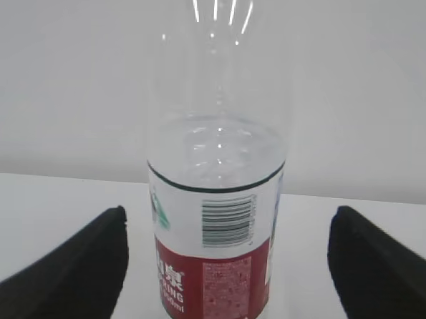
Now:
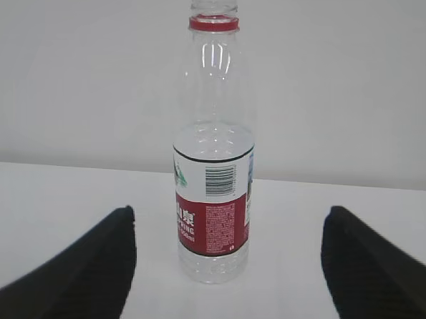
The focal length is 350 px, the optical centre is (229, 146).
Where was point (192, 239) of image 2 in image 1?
[181, 310]
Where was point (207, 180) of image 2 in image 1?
[205, 222]
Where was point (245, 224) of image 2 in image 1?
[267, 281]
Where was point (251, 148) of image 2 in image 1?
[281, 166]
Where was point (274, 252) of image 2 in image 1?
[303, 310]
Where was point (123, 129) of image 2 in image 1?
[96, 126]
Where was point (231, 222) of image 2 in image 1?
[245, 286]
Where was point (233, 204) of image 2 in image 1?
[248, 259]
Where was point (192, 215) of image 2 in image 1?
[179, 275]
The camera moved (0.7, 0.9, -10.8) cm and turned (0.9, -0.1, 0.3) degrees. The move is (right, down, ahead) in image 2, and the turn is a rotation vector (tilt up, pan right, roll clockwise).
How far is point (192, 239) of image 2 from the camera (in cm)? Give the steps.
Same point in image 1: (181, 310)
Lens distortion: small
With the camera's turn undone = (181, 310) rotated by (-0.9, 0.1, -0.3) degrees = (182, 317)
Parallax in y = 317 − 239 = 78 px
Pixels from centre = 317 − 146 = 171 px
Depth = (focal length × move down − pixels from centre × move ahead) / parallax = (350 × 0.9 − 171 × (-10.8)) / 78 = (315 − (-1846.8)) / 78 = 2161.8 / 78 = 27.7 cm
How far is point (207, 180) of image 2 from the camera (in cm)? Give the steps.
Same point in image 1: (205, 222)
Lens distortion: small
With the camera's turn undone = (205, 222) rotated by (-0.9, 0.1, -0.3) degrees = (206, 228)
Parallax in y = 228 − 180 = 48 px
Pixels from centre = 228 − 146 = 82 px
Depth = (focal length × move down − pixels from centre × move ahead) / parallax = (350 × 0.9 − 82 × (-10.8)) / 48 = (315 − (-885.6)) / 48 = 1200.6 / 48 = 25.0 cm
